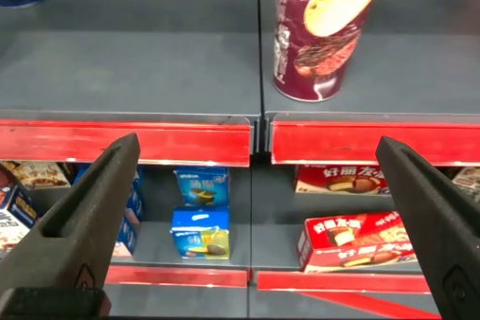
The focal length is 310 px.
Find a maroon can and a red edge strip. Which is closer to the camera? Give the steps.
Maroon can: at (322, 8), depth ≈ 21.5 cm
Red edge strip: at (310, 141), depth ≈ 27.0 cm
Compare the depths: 21.5 < 27.0
Closer: maroon can
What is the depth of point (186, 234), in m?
0.520
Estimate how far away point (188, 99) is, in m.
0.309
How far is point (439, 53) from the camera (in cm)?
31.8
